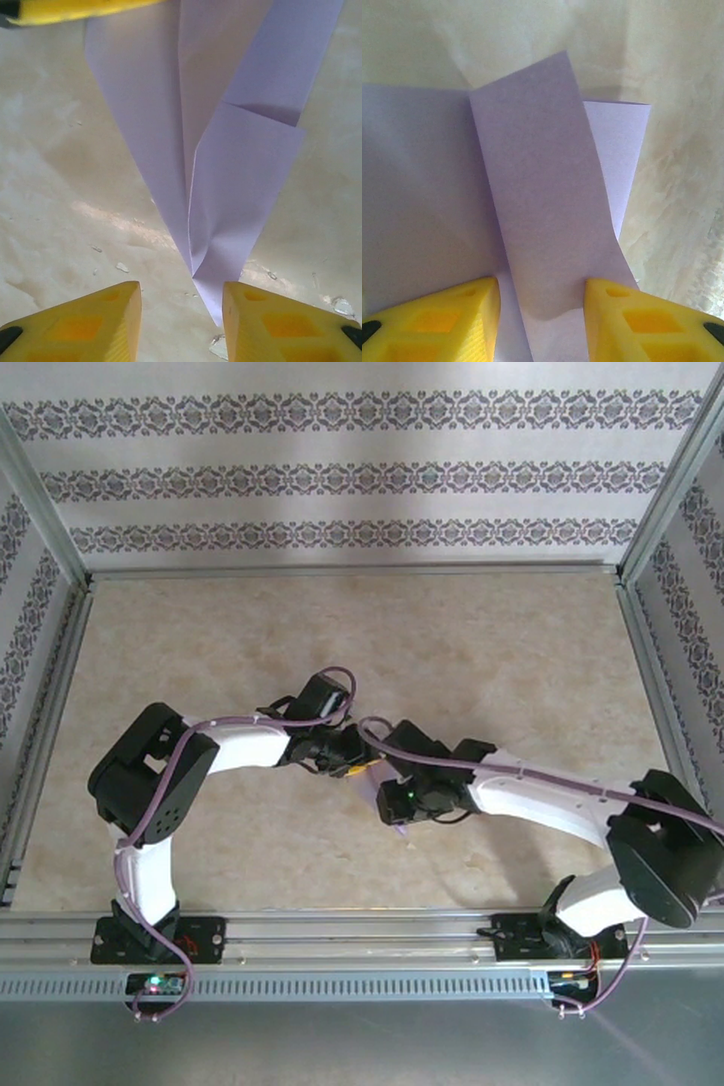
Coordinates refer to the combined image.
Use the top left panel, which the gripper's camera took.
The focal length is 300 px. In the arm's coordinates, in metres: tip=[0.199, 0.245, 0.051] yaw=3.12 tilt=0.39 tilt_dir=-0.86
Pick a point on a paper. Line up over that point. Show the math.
Paper: at (225, 166)
Spot straight below the gripper: (206, 247)
Error right in the image ≈ 0.008 m
Error up in the image ≈ 0.037 m
Image right, in the arm's axes = (cos(yaw), sin(yaw)) = (cos(3.12), sin(3.12)) = (-1.000, 0.022)
Image up, in the arm's axes = (-sin(yaw), cos(yaw)) = (-0.022, -1.000)
Move = error right * image right + error up * image up = 0.008 * (-1.000, 0.022) + 0.037 * (-0.022, -1.000) = (-0.009, -0.037) m
New position = tip + move = (0.199, 0.245) + (-0.009, -0.037) = (0.190, 0.208) m
Length of the move = sqrt((-0.009)^2 + (-0.037)^2) = 0.038 m
Lined up already (within 0.02 m)? 0.038 >= 0.02, so no
